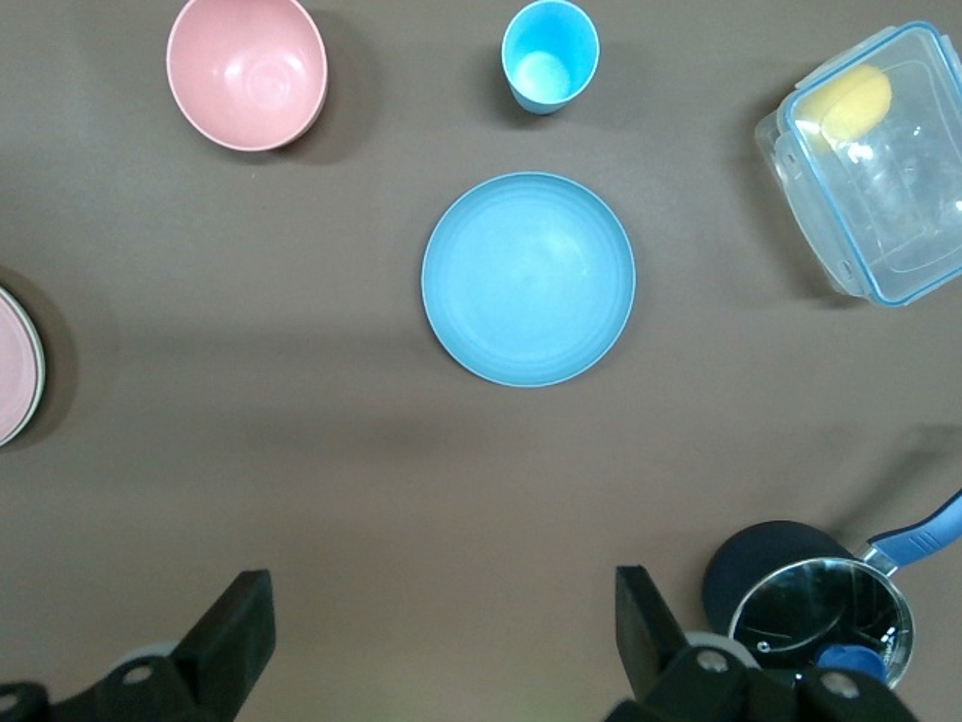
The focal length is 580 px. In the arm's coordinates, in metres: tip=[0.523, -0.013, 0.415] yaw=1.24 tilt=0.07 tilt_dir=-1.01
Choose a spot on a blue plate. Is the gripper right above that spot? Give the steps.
Blue plate: at (529, 262)
Where the gripper would land: (487, 353)
Offset right in the picture ≈ 0.042 m
Offset up in the picture ≈ 0.087 m
Picture right, in the arm's axes = (cos(yaw), sin(yaw)) = (cos(1.24), sin(1.24)) = (0.325, 0.946)
Picture up, in the arm's axes = (-sin(yaw), cos(yaw)) = (-0.946, 0.325)
Move = offset right × picture right + offset up × picture up = 0.042 × (0.325, 0.946) + 0.087 × (-0.946, 0.325) = (-0.069, 0.068) m
New position = tip + move = (0.523, -0.013) + (-0.069, 0.068) = (0.454, 0.055) m
Distance to move = √((-0.069)² + 0.068²) = 0.097 m
Lined up (within 0.02 m)? 0.097 ≥ 0.02, so no
